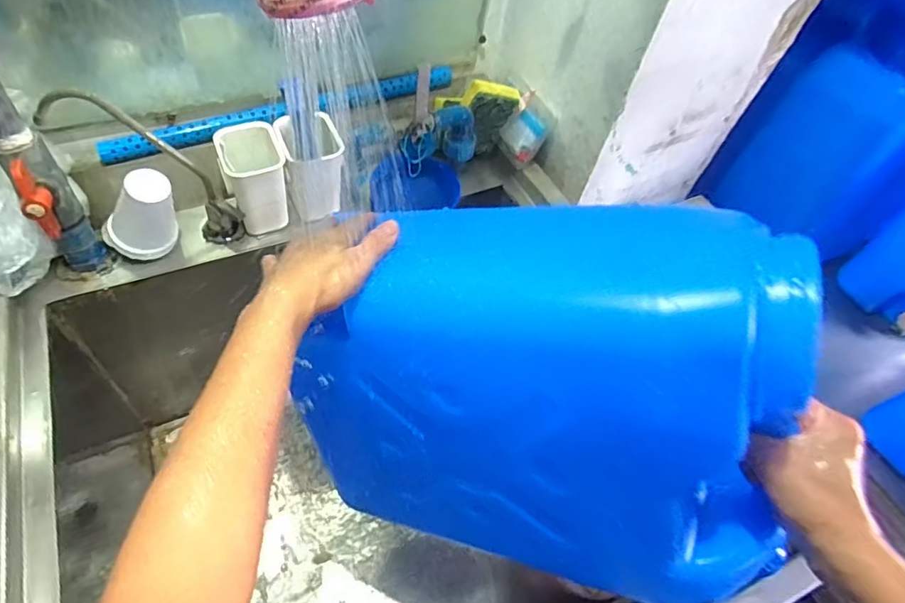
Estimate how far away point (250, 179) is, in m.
0.642
